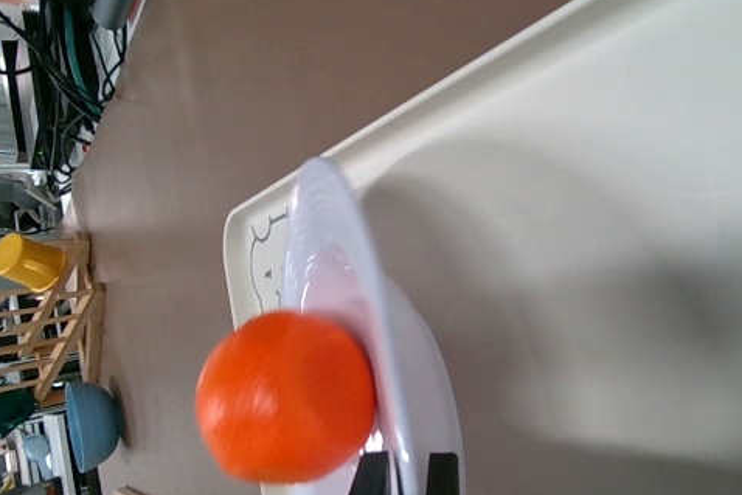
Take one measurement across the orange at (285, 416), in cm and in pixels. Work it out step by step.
True size: about 5.1 cm
Edges: (285, 311), (285, 481)
Apparent size = 481 - 311 = 170 px
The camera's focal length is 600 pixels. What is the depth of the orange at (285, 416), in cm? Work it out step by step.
Distance = focal length * true size / apparent size = 600 * 5.1 / 170 = 18.0 cm
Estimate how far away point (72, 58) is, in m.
0.751
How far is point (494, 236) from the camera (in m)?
0.213
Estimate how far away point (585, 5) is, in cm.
16.3
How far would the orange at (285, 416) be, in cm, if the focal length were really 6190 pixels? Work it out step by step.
Distance = focal length * true size / apparent size = 6190 * 5.1 / 170 = 185.7 cm
